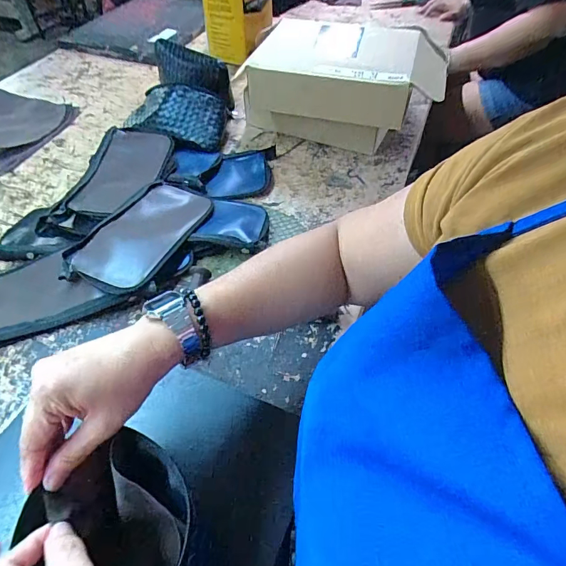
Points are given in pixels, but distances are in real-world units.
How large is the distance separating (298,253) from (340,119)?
43.3 centimetres

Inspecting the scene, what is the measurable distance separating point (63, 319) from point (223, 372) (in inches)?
8.55

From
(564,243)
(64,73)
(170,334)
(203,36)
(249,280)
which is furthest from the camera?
(203,36)

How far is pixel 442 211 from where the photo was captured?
27.2cm

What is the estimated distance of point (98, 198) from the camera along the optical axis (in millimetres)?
629

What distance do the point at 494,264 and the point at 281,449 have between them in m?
0.30

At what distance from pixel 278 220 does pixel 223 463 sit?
372 millimetres

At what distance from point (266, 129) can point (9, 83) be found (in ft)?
2.33

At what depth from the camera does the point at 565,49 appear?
100.2cm

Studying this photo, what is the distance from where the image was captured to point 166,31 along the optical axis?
46.66 inches

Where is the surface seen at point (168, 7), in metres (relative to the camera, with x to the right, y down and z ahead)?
(-0.326, -0.786, 1.158)

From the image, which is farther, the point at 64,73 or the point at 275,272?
the point at 64,73

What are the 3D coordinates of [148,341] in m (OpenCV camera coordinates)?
(-0.103, 0.045, 0.311)

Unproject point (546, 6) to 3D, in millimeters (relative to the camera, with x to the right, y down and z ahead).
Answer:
(582, -611, 898)

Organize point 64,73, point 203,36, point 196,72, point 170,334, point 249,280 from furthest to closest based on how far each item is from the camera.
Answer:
point 203,36 > point 64,73 > point 196,72 > point 249,280 > point 170,334

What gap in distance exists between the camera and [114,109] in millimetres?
909

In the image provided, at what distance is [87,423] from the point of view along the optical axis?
0.29 m

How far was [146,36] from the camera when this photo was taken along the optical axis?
1151mm

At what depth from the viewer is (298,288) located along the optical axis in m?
0.38

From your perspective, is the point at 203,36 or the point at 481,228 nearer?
the point at 481,228

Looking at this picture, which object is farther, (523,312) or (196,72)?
(196,72)

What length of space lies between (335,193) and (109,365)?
50.4 centimetres

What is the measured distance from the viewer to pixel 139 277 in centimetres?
52.5
